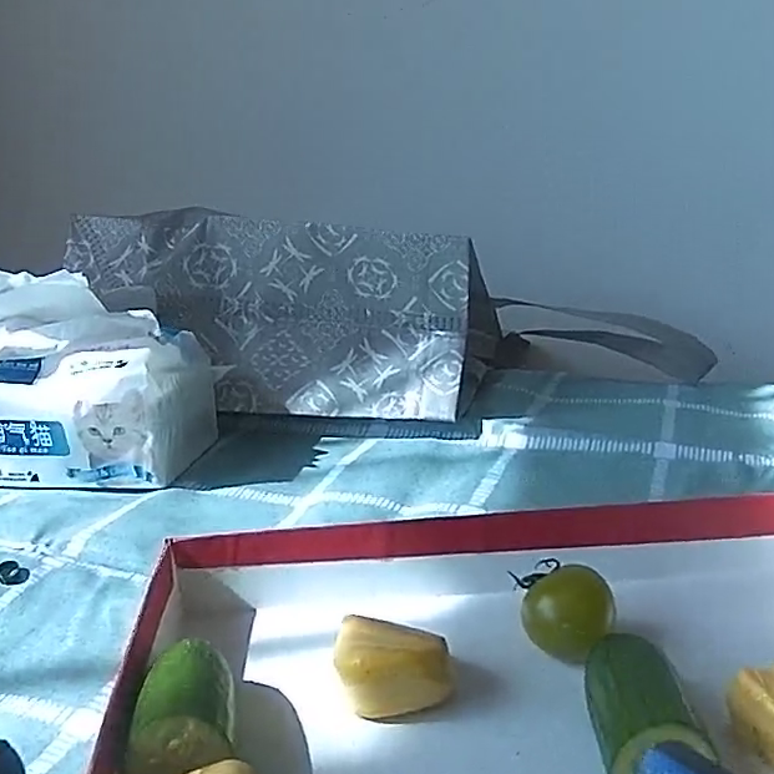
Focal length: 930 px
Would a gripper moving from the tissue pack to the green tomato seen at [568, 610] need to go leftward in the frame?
No

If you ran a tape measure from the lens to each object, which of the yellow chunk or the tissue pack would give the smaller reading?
The yellow chunk

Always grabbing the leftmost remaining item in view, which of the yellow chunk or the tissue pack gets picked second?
The yellow chunk

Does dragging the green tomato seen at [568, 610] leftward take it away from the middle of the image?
No

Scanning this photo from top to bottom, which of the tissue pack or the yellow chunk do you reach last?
The yellow chunk

